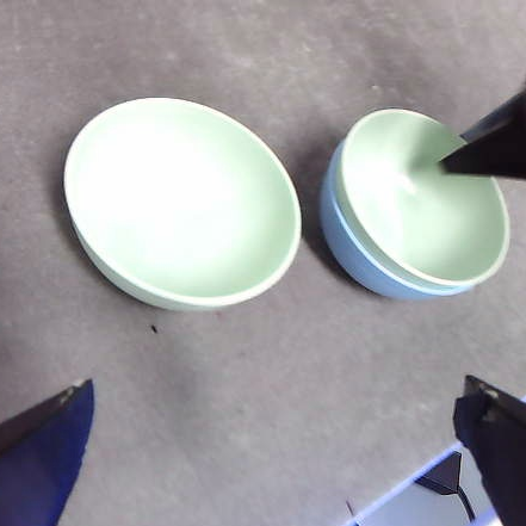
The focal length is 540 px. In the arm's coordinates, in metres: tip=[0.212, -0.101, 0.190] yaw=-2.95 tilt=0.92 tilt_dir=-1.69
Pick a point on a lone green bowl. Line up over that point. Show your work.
Lone green bowl: pixel (180, 197)
Spot straight below the gripper: (147, 497)
Error right in the picture ≈ -0.002 m
Error up in the picture ≈ 0.184 m
Picture right, in the arm's axes = (cos(yaw), sin(yaw)) = (cos(-2.95), sin(-2.95)) = (-0.982, -0.190)
Picture up, in the arm's axes = (-sin(yaw), cos(yaw)) = (0.190, -0.982)
Move = error right · picture right + error up · picture up = -0.002 · (-0.982, -0.190) + 0.184 · (0.190, -0.982) = (0.037, -0.180) m
Target = tip + move = (0.212, -0.101) + (0.037, -0.180) = (0.249, -0.281) m
Distance to move = √(0.037² + (-0.180)²) = 0.184 m
Lined up before moving (within 0.02 m)? 0.184 ≥ 0.02, so no
